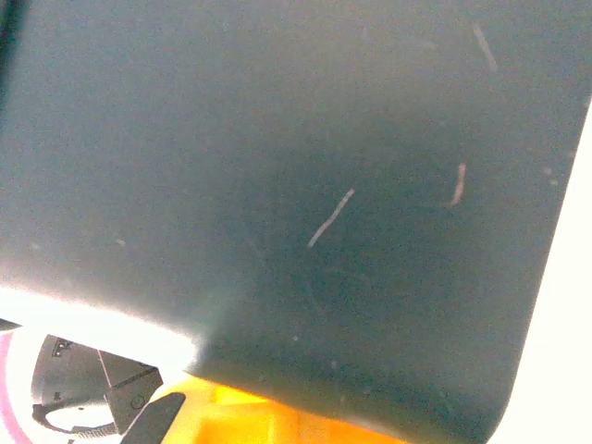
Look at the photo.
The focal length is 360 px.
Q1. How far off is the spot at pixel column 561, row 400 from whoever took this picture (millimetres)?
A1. 151 millimetres

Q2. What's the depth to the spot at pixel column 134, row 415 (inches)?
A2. 6.2 inches

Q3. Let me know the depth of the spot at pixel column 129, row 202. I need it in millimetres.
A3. 61 millimetres

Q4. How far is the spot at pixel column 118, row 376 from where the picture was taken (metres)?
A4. 0.158 metres

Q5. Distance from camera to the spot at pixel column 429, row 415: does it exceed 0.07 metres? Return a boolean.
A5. false

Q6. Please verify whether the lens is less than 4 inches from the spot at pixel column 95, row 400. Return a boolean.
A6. false

